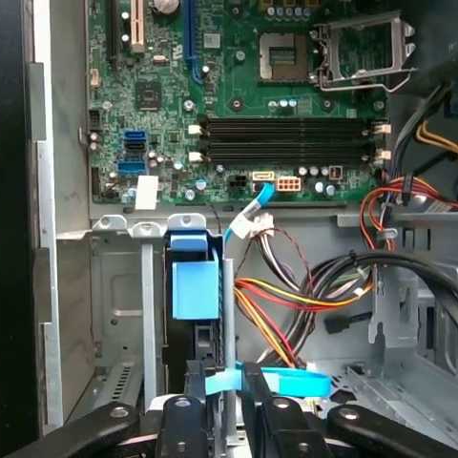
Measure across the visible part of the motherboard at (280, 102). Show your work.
Real size ≈ 24.3 cm
Endpoints: (89, 102), (385, 102)
Size in the image = 385 - 89 = 296 px
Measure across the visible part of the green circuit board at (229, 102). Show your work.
Real size ≈ 24.3 cm
Endpoints: (89, 102), (385, 102)
Size in the image = 385 - 89 = 296 px
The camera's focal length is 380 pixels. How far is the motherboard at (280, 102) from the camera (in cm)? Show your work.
Depth = focal length * real size / size in the image = 380 * 24.3 / 296 = 31.2 cm
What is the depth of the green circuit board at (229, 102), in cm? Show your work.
Depth = focal length * real size / size in the image = 380 * 24.3 / 296 = 31.2 cm
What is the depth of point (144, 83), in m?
0.303
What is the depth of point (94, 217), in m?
0.312
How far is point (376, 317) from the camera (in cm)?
27.6
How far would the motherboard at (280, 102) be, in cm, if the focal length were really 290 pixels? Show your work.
Depth = focal length * real size / size in the image = 290 * 24.3 / 296 = 23.8 cm
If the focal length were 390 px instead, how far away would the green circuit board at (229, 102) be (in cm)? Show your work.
Depth = focal length * real size / size in the image = 390 * 24.3 / 296 = 32.0 cm
